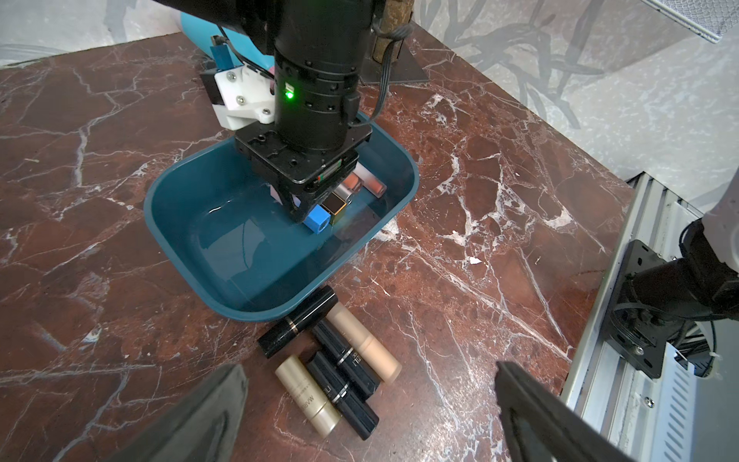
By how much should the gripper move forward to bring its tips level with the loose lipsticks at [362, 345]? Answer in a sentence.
Looking down the gripper's axis, the fingertips are behind the loose lipsticks at [362, 345] by 0.109 m.
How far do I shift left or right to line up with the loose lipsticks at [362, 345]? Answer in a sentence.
Taken left-right from the claw, the loose lipsticks at [362, 345] is located 0.005 m left.
